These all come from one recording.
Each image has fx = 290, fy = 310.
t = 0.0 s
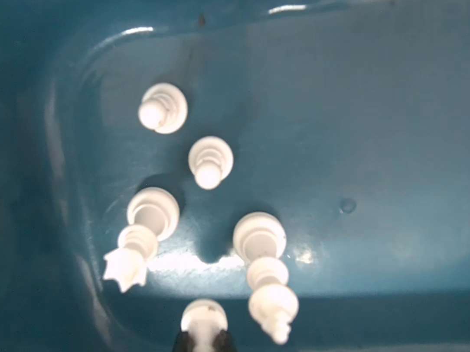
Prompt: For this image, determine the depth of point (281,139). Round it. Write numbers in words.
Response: eleven centimetres

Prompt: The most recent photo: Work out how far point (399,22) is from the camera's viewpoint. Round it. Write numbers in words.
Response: ten centimetres

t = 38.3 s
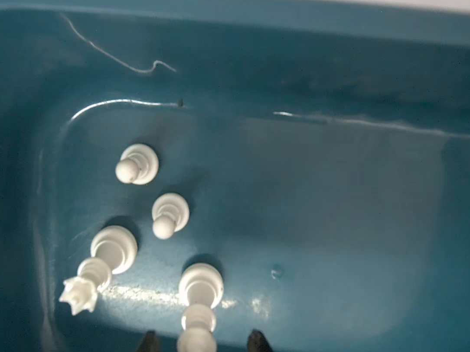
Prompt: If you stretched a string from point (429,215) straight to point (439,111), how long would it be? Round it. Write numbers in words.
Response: four centimetres

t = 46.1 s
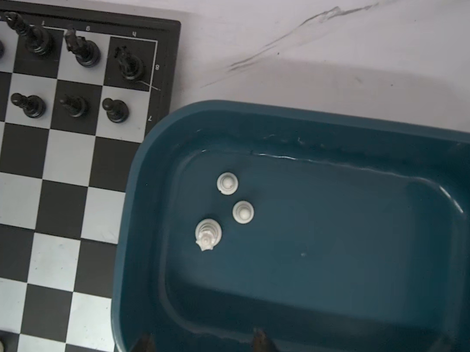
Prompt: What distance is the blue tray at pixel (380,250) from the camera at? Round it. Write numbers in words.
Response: twenty-three centimetres

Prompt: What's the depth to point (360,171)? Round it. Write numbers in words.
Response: twenty-three centimetres

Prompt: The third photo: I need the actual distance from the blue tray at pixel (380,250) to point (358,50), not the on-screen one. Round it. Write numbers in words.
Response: fourteen centimetres

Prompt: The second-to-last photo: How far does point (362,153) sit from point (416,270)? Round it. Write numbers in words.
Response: six centimetres

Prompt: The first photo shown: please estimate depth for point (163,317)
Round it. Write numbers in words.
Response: thirteen centimetres

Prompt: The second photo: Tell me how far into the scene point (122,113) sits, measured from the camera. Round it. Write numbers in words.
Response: twelve centimetres

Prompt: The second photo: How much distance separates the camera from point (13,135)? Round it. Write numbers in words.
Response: ten centimetres

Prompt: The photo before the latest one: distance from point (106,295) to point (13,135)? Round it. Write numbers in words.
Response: eight centimetres

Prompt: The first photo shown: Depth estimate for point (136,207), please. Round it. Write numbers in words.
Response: ten centimetres

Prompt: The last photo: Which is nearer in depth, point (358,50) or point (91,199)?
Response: point (91,199)

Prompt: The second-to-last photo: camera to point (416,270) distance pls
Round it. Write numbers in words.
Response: fourteen centimetres

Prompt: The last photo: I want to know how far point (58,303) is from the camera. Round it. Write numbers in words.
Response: twenty centimetres

